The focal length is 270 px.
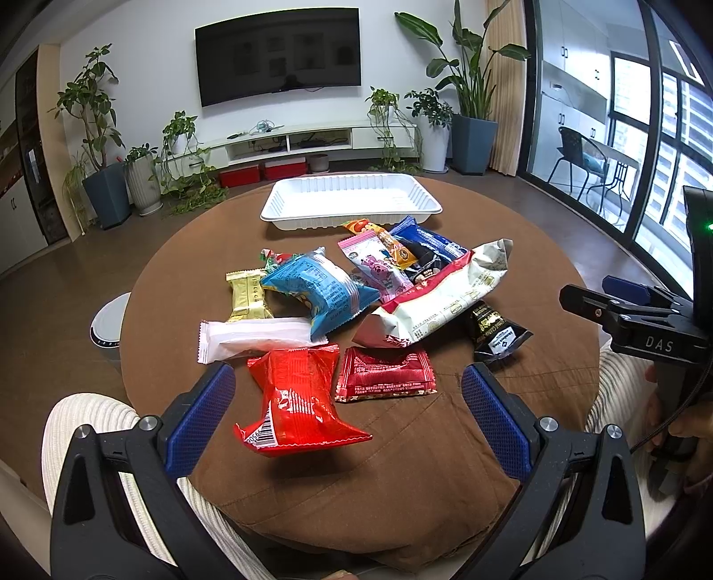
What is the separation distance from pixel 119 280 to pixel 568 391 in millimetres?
1783

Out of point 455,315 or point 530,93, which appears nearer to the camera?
point 455,315

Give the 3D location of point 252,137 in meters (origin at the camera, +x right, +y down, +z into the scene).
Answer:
(-0.737, -1.108, 1.745)

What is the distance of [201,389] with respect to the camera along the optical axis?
80mm

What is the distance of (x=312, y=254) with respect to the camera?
273 millimetres

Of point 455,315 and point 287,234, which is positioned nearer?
point 455,315

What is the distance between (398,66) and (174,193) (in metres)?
2.122

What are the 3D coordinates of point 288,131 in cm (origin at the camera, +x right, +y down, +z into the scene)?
(-47.1, -116.4, 180.0)

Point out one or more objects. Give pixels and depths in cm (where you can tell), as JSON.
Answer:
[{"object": "round table", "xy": [518, 252]}, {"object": "white tray", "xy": [352, 199], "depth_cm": 52.8}, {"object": "bright red packet", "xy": [299, 397], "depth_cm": 15.1}, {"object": "dark red sachet", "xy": [386, 373], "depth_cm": 21.7}]

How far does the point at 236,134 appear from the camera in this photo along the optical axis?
1.848 meters

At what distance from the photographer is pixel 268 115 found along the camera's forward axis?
5.984ft

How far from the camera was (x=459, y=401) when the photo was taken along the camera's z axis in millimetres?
202

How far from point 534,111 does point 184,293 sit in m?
2.953

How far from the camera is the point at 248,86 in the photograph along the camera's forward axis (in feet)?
5.182

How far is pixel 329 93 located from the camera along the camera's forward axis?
5.870 ft

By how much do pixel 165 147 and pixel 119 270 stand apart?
3.396 feet

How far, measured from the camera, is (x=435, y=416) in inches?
7.64

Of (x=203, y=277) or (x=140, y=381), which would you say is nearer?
(x=140, y=381)
